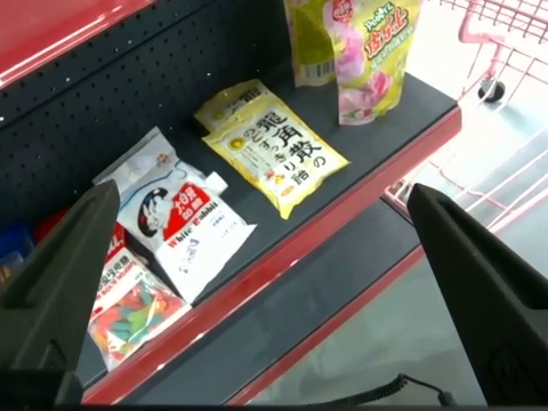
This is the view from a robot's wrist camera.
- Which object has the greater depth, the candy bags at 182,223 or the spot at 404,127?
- the spot at 404,127
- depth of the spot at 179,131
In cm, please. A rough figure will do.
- 64 centimetres
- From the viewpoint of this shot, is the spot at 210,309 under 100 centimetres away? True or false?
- true
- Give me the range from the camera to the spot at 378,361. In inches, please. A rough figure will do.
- 35 inches
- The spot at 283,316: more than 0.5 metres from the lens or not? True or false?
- true
